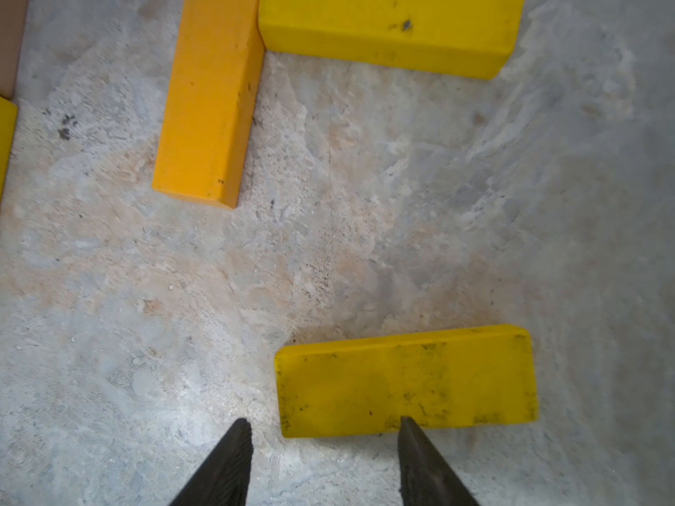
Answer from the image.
Operator: Find the depth of the spot at 39,471.
Robot: 0.120 metres.
Operator: Camera-to-spot at 6,24 range?
Robot: 0.122 metres.
Operator: Depth estimate for the spot at 511,88, please.
Robot: 0.121 metres.
